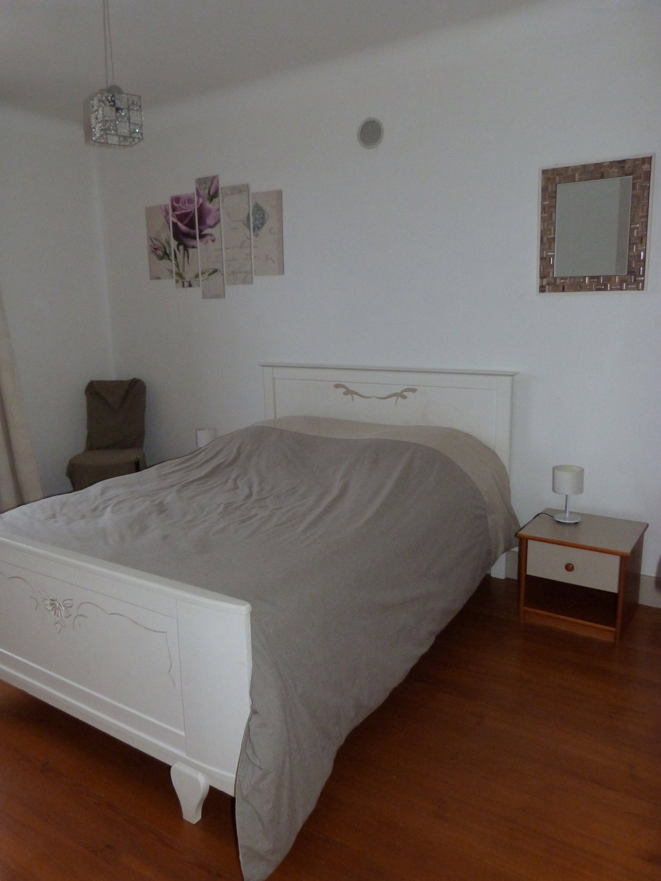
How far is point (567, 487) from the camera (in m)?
2.891
